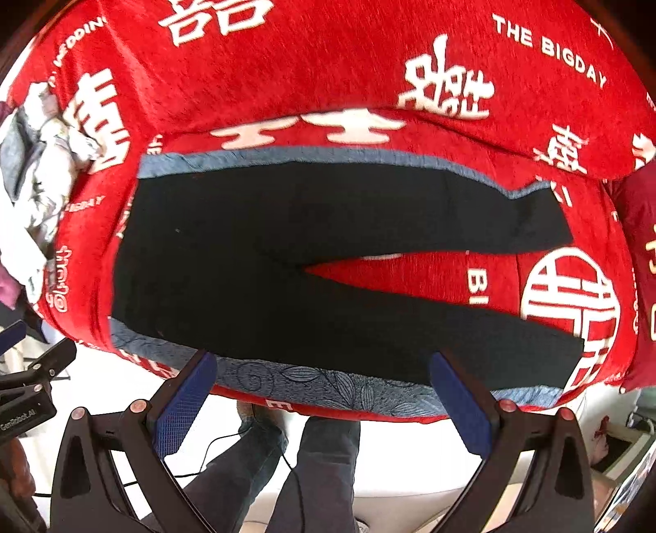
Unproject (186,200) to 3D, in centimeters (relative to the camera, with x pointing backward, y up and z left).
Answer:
(-34.1, 12.2, 21.3)

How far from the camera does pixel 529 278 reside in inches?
11.87

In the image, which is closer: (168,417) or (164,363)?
(168,417)

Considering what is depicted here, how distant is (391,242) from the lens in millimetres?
307

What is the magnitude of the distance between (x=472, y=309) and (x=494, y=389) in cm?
12.5

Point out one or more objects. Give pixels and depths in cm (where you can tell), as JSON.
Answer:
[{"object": "red blanket", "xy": [307, 74], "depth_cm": 29.9}, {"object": "cable", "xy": [209, 443]}]

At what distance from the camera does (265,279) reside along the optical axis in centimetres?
30.6

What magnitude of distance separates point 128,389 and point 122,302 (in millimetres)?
841

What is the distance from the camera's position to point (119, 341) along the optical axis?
0.304 m

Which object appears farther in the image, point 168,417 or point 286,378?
point 286,378

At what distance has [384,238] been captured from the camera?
309 millimetres

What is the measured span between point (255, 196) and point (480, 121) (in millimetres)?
424

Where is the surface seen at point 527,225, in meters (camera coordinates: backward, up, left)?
(-0.313, 0.089, -0.344)

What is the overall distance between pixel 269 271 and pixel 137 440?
265 millimetres

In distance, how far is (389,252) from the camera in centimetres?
30.5

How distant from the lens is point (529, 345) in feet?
0.890

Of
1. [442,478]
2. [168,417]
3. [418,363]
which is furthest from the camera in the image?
[442,478]

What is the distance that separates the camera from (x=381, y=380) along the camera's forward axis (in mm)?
280
